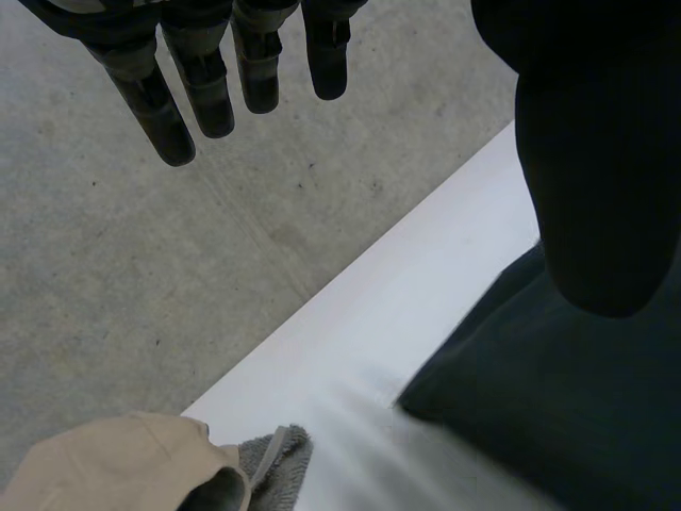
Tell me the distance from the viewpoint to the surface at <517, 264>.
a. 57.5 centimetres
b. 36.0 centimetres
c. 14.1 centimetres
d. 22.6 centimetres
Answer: b
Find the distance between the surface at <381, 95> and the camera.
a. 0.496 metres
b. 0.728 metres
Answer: b
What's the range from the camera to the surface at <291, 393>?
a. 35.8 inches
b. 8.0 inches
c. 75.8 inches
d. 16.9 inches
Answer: d
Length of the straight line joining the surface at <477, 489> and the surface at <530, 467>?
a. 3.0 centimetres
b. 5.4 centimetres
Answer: a
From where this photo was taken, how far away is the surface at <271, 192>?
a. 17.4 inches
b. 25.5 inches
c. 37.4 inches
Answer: b
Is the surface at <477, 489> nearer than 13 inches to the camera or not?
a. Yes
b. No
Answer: a
